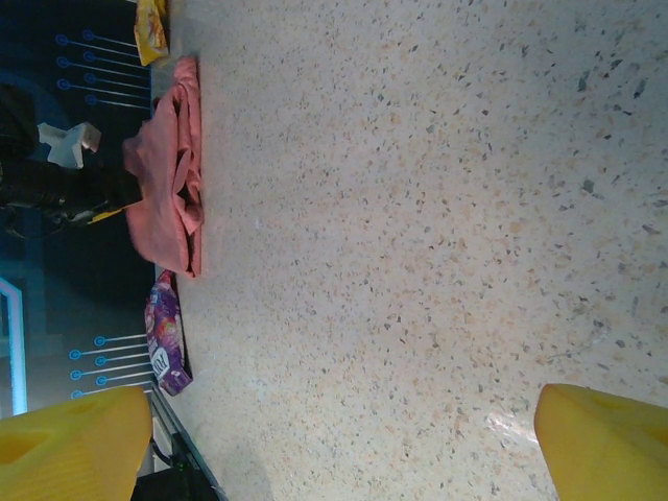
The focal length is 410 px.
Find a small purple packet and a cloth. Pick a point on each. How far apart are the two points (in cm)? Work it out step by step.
Small purple packet: pixel (170, 364), depth ≈ 53.2 cm
Cloth: pixel (163, 156), depth ≈ 48.3 cm
Gap in the image plane ≈ 26.2 cm
Depth gap = 53.2 - 48.3 = 4.9 cm
Straight-line distance = √(gap in the image plane² + depth gap²) = √(26.2² + 4.9²) = 26.7 cm
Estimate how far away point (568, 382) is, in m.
0.13
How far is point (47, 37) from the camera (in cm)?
67.5
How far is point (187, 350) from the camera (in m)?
0.54
